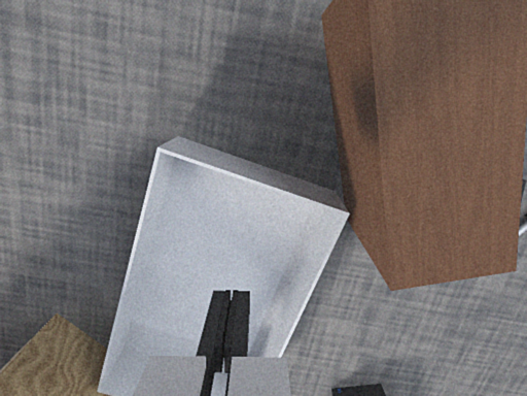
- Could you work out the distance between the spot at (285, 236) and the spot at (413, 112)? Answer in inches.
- around 4.9 inches
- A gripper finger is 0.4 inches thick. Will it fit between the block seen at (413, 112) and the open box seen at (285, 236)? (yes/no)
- no
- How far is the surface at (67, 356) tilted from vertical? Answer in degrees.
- around 0°
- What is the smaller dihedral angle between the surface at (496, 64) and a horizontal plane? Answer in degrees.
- around 0°
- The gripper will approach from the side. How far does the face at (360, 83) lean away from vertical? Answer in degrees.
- around 0°
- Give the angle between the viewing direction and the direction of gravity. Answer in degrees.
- around 19°
